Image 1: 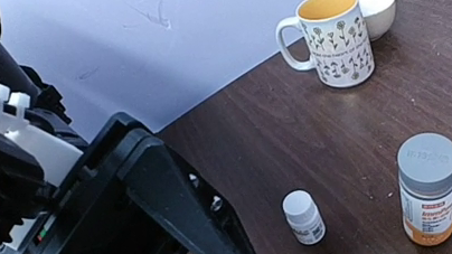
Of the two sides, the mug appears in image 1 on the right.
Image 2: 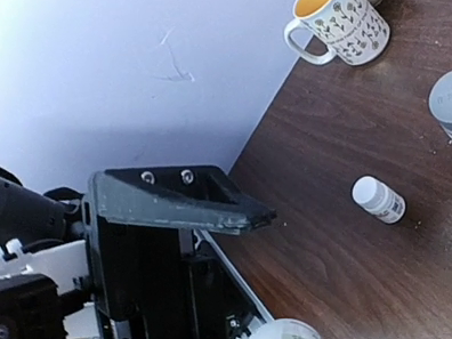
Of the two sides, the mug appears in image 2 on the right.
